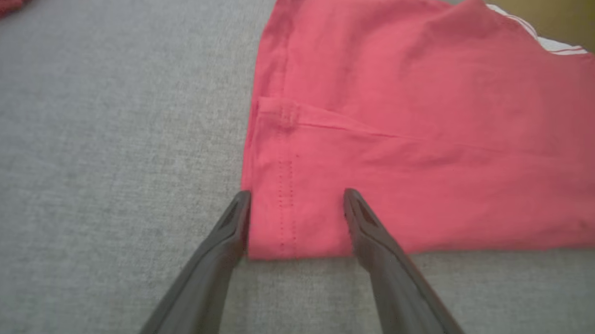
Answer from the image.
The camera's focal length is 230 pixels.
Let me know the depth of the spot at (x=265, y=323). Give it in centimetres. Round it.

Around 8 centimetres.

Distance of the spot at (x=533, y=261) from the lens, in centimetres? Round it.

Depth: 12 centimetres.

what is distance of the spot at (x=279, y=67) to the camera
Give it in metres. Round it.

That's 0.14 metres.

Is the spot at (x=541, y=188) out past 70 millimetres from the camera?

Yep.

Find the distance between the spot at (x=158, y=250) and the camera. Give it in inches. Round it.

The camera is 3 inches from the spot at (x=158, y=250).

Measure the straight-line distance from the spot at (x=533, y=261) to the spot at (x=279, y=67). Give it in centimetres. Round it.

roughly 18 centimetres

